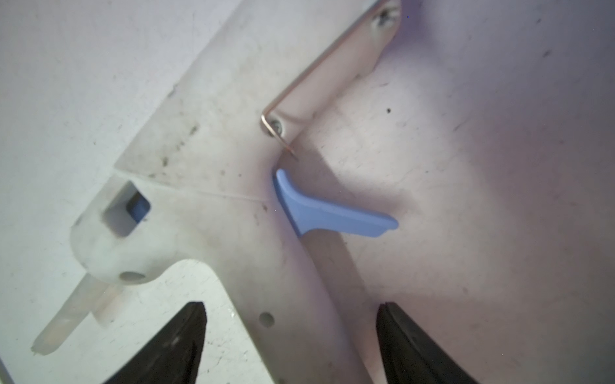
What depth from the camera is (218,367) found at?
11.8cm

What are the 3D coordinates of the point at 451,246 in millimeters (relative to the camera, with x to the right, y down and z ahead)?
(62, 22, 99)

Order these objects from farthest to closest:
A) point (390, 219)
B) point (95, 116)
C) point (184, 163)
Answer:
point (95, 116) → point (390, 219) → point (184, 163)

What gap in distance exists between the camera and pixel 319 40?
63mm

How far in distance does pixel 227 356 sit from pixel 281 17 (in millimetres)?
145

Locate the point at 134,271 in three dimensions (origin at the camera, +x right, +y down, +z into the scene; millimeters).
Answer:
(-59, 25, 72)

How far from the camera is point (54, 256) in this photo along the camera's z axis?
0.412 ft

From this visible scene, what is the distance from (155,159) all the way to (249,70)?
38mm

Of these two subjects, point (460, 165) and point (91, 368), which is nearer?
point (460, 165)

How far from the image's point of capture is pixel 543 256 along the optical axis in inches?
3.76

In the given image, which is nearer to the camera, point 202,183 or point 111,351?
point 202,183

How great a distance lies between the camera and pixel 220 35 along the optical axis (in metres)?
0.066

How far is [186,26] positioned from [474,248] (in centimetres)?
16.1

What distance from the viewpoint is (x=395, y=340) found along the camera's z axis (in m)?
0.082

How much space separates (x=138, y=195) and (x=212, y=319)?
79 mm

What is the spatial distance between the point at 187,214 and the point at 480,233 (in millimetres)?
115

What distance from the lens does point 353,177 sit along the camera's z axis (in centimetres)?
10.0

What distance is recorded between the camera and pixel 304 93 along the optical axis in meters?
0.070

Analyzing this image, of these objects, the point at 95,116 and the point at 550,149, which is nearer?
the point at 550,149

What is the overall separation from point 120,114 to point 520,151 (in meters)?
0.186

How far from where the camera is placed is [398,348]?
79 millimetres

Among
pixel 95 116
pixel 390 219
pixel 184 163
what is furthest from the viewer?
pixel 95 116

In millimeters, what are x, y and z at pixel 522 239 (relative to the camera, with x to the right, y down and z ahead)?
(88, 18, 96)
